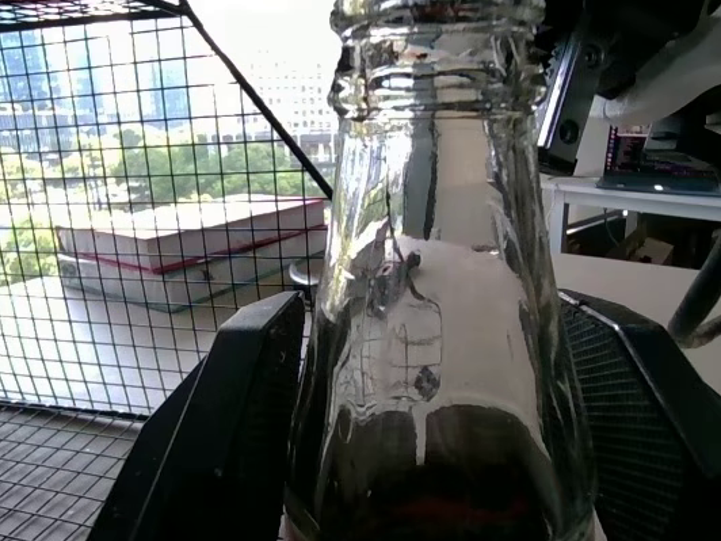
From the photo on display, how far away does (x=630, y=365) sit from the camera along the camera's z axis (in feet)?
0.22

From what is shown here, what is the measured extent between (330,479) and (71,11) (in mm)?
226

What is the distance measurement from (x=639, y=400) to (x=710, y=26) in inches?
4.23

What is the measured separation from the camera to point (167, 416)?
0.07 m

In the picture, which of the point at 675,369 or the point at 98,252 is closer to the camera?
the point at 675,369

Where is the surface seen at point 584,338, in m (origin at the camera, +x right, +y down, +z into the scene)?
(0.034, 0.010, 0.080)

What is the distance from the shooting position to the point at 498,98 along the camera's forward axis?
0.07m

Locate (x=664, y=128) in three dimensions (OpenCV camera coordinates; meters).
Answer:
(0.090, -0.042, 0.153)

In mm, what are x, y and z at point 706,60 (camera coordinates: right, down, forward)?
(84, -51, 126)

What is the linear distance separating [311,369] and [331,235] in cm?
1.9

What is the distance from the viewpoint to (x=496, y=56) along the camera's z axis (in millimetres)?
69

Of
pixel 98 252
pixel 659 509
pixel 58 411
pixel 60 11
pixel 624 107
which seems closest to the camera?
pixel 659 509

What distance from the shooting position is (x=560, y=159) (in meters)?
0.13

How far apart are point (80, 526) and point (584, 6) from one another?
256 millimetres

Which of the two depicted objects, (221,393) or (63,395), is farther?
(63,395)

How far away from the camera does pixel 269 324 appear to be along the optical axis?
0.08 m

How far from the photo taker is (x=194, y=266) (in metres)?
0.46

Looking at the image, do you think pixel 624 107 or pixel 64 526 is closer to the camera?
pixel 624 107

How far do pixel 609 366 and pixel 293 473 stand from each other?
4.5 centimetres

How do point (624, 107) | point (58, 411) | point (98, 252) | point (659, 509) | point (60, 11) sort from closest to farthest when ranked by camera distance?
point (659, 509)
point (624, 107)
point (60, 11)
point (58, 411)
point (98, 252)

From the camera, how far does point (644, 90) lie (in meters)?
0.14

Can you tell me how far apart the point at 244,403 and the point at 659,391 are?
50mm

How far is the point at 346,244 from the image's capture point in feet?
0.25
